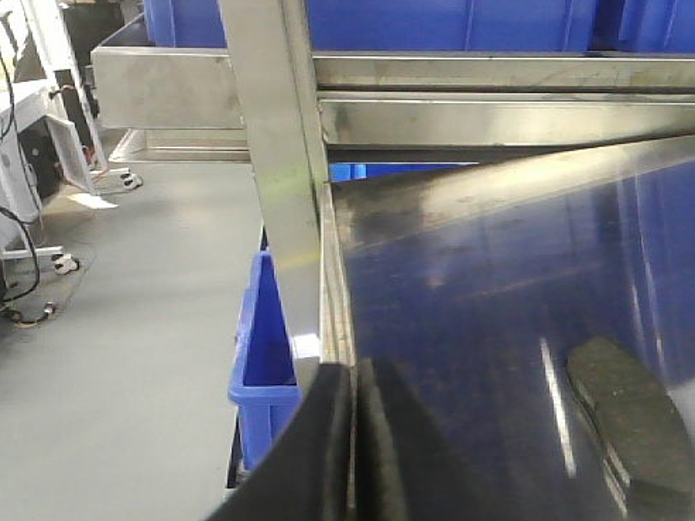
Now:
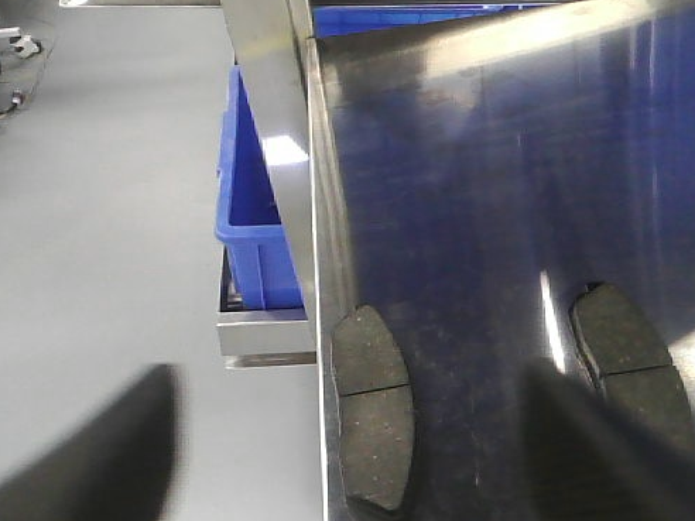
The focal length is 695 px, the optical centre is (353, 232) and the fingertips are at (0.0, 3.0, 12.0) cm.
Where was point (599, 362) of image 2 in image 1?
[593, 395]
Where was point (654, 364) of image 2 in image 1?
[648, 395]
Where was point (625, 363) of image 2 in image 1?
[618, 395]
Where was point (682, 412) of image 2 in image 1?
[679, 433]
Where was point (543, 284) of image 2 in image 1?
[539, 347]
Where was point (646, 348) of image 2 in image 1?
[638, 382]
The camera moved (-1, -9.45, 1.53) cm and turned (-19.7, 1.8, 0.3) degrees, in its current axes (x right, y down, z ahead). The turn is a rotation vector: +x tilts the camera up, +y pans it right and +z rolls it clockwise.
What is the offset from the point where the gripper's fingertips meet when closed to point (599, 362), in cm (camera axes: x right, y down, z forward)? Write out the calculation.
Match in image 1: (593, 395)
Lens distortion: small
Without the rotation = (593, 395) rotated by (19.7, -1.8, -0.3) degrees = (564, 151)
Shift in y = 151 - 362 = -211 px
Pixels from centre = 151 - 232 = -81 px
Depth = (focal length * move down - pixels from centre * move ahead) / shift = (695 * (-9.45) - (-81) * 1.53) / (-211) = (-6567.75 - (-123.93)) / (-211) = -6443.82 / (-211) = 30.5 cm
Right of the camera = (x - centre x) * depth / focal length = (599 - 353) * 30.5 / 695 = 10.8 cm
Down from the camera = (y - centre y) * depth / focal length = (362 - 232) * 30.5 / 695 = 5.7 cm
From the fingertips = (right, down, depth) - fingertips = (10.8, 5.7, 30.5) - (0.0, 3.0, 12.0) = (10.8, 2.7, 18.5) cm
Is that point where the fingertips would close? no
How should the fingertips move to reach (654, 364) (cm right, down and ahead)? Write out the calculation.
Match in image 1: (648, 395)
Lens distortion: small
Without the rotation = (648, 395) rotated by (19.7, -1.8, -0.3) degrees = (617, 151)
Shift in y = 151 - 364 = -213 px
Pixels from centre = 151 - 232 = -81 px
Depth = (focal length * move down - pixels from centre * move ahead) / shift = (695 * (-9.45) - (-81) * 1.53) / (-213) = (-6567.75 - (-123.93)) / (-213) = -6443.82 / (-213) = 30.3 cm
Right of the camera = (x - centre x) * depth / focal length = (654 - 353) * 30.3 / 695 = 13.1 cm
Down from the camera = (y - centre y) * depth / focal length = (364 - 232) * 30.3 / 695 = 5.8 cm
From the fingertips = (right, down, depth) - fingertips = (13.1, 5.8, 30.3) - (0.0, 3.0, 12.0) = (13.1, 2.8, 18.3) cm
Is that point where the fingertips would close? no
